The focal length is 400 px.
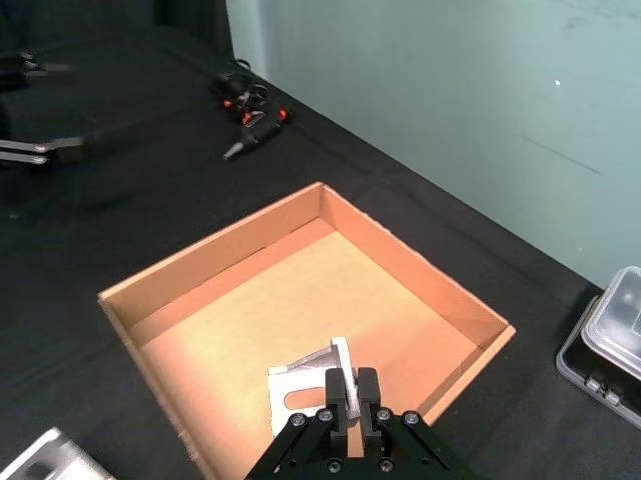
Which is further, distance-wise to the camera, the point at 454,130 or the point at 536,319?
the point at 454,130

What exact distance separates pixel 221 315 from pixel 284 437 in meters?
0.193

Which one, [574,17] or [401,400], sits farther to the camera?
[574,17]

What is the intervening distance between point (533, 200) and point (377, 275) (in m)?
0.439

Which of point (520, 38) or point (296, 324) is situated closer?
point (296, 324)

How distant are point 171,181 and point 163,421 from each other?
0.251 metres

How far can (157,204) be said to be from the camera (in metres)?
0.391

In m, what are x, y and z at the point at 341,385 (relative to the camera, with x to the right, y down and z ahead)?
(0.008, 0.055, 0.148)

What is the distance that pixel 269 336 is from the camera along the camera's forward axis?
29.4 centimetres

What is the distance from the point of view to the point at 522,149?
61.9 cm

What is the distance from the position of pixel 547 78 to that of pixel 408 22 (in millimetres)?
257

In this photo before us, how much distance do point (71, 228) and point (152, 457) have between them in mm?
230

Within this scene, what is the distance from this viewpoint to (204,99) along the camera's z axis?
21.08 inches

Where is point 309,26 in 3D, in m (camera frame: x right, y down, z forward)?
(-0.021, -0.473, 0.863)

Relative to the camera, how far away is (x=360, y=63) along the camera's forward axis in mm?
801

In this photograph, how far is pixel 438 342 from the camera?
0.299 m

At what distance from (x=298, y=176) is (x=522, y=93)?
1.263ft

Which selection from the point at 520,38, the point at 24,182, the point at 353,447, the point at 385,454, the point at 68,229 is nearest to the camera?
the point at 385,454

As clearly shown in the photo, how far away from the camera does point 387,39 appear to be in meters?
0.722

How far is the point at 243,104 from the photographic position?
0.467 meters

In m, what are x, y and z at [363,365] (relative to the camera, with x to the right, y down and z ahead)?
(0.031, 0.089, 0.282)

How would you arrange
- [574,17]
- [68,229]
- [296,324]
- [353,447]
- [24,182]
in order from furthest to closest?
[574,17] > [24,182] > [68,229] > [296,324] > [353,447]

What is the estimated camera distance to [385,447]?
133mm
